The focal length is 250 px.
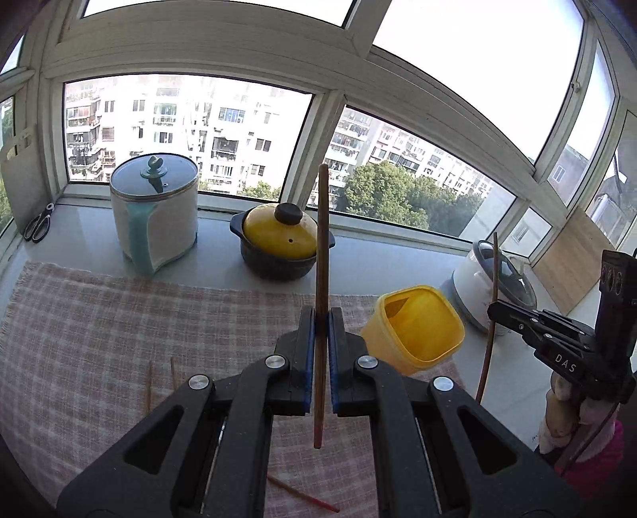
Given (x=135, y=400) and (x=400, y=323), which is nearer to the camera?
(x=135, y=400)

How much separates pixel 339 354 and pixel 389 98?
0.49 meters

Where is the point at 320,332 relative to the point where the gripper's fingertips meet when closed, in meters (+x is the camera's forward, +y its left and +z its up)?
(-0.016, -0.001, -0.004)

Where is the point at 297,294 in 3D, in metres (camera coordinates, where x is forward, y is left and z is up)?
(0.450, 0.039, -0.080)

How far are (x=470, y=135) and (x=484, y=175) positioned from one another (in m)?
0.26

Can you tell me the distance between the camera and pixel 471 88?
1.505 ft

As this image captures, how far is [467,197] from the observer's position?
72.6 centimetres

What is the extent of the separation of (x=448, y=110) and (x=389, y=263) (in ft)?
1.37

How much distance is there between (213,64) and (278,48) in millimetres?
121

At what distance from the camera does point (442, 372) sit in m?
0.41

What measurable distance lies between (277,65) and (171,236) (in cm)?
34.8

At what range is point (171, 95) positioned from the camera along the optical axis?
1.186 feet

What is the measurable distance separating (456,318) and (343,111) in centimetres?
46.3

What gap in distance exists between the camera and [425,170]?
0.62m

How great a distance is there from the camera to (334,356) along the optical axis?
3.39 inches

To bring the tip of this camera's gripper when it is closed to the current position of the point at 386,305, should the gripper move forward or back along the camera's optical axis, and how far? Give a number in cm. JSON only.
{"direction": "forward", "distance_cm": 20.8}

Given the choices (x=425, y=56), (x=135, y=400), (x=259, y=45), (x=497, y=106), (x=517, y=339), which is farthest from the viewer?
(x=517, y=339)

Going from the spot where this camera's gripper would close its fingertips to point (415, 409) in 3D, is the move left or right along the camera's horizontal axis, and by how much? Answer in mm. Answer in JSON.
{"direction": "right", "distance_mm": 32}

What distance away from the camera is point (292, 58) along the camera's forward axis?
0.33 m

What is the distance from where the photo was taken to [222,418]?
2.48 inches

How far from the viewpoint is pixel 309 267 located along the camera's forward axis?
45.0 centimetres

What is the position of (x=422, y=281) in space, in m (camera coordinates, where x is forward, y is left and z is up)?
(0.624, -0.280, -0.082)

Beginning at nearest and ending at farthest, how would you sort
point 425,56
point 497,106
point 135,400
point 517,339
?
point 135,400 → point 425,56 → point 497,106 → point 517,339

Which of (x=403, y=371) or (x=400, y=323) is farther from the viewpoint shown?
(x=400, y=323)

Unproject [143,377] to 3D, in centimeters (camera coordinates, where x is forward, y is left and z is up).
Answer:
(23.8, 24.1, -17.2)

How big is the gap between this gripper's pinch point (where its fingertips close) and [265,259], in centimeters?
28.5

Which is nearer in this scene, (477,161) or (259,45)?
(259,45)
